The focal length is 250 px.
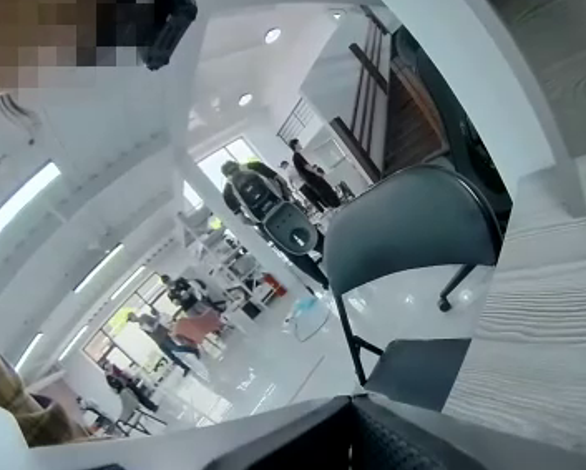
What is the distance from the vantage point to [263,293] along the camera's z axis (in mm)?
3862

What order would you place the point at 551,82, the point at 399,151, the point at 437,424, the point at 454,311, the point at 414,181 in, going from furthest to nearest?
the point at 399,151, the point at 454,311, the point at 414,181, the point at 551,82, the point at 437,424

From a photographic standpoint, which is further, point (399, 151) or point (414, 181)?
point (399, 151)

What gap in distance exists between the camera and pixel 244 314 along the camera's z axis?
3898 millimetres

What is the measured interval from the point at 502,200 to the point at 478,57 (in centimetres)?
71.3

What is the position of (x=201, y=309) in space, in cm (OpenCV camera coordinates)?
(-151.7, 116.9, 399.7)

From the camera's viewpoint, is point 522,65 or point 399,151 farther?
point 399,151

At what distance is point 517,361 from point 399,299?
1.502 m

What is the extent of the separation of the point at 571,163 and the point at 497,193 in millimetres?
780

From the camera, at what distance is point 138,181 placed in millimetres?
3533

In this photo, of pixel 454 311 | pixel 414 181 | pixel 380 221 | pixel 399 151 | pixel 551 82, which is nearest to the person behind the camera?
pixel 551 82

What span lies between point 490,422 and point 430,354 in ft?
1.647

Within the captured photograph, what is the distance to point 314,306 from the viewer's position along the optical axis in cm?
242.9

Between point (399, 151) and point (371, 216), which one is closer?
point (371, 216)

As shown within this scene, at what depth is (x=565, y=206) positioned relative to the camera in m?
0.143

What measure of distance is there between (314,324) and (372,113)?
154.25 inches

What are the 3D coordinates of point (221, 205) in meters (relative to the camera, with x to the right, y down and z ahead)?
(-1.041, -0.440, 3.743)

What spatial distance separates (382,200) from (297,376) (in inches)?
63.29

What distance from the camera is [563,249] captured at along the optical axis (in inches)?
4.56

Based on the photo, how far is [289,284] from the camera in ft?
11.872

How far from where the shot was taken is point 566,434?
43 millimetres

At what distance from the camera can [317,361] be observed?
5.256 feet

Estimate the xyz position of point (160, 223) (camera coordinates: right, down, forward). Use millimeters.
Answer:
(-2329, -241, 4375)
